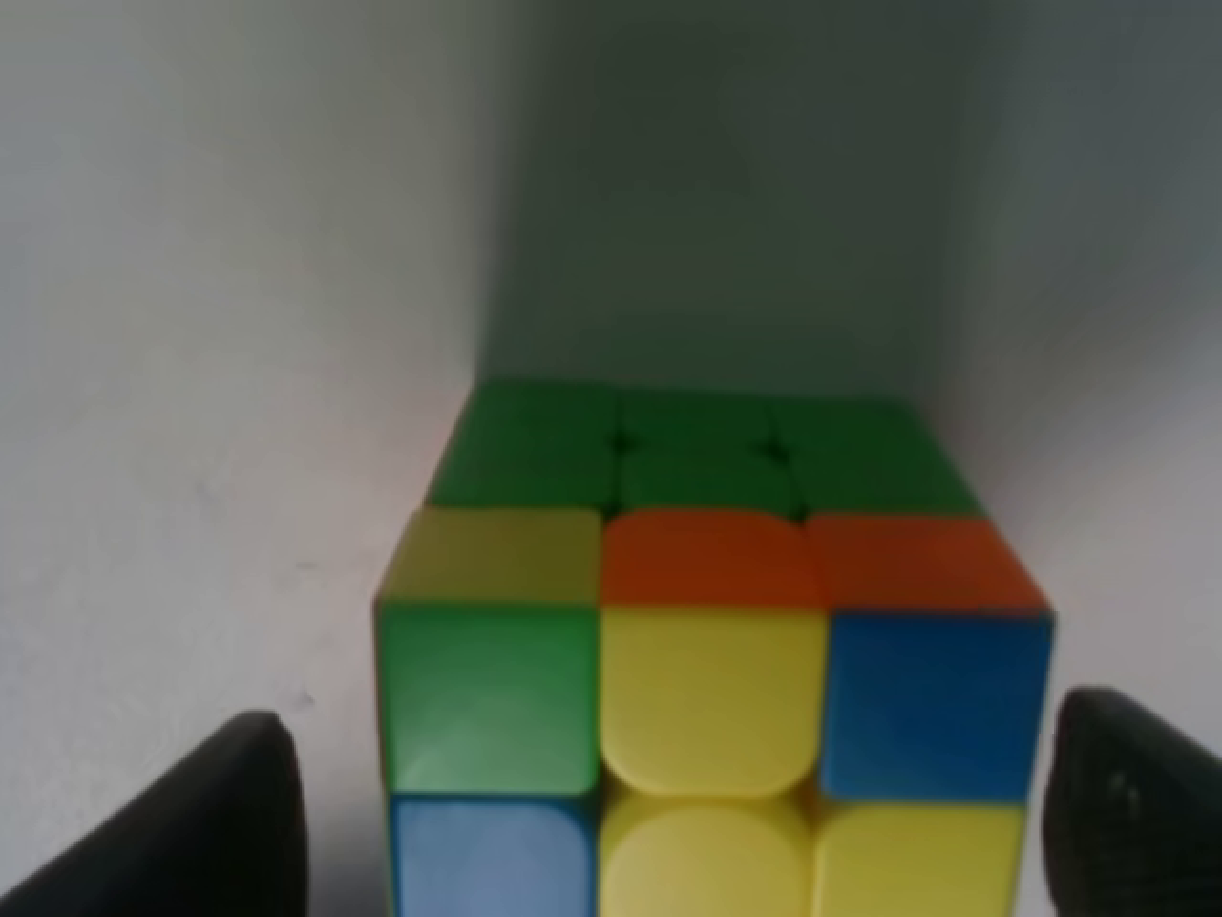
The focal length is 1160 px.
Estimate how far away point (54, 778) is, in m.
0.183
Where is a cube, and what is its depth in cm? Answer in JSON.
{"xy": [707, 660], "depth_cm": 10.2}
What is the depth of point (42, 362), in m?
0.158
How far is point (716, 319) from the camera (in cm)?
15.0
